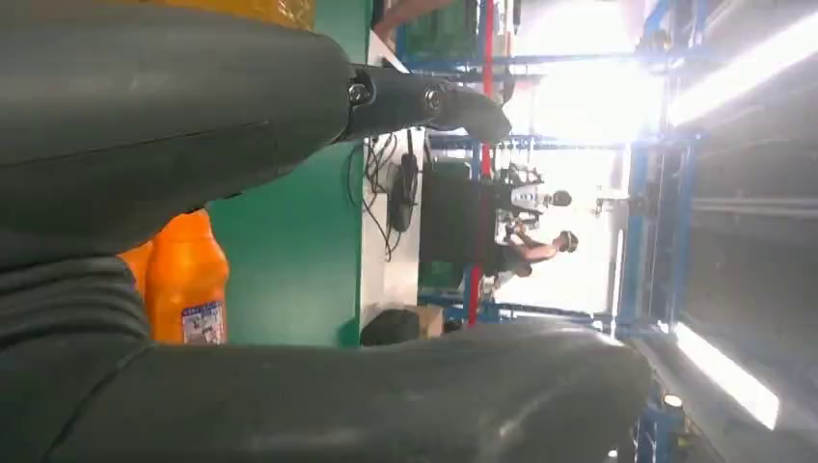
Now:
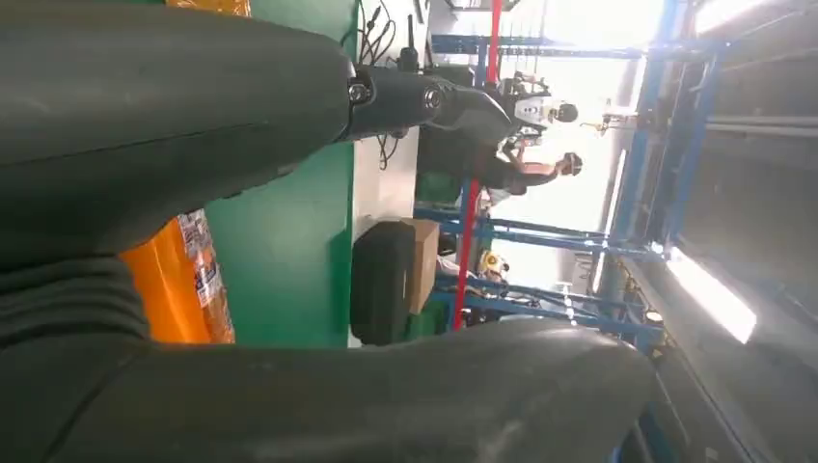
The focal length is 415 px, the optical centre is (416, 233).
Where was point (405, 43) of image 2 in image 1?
[405, 150]
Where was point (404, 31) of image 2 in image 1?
[405, 139]
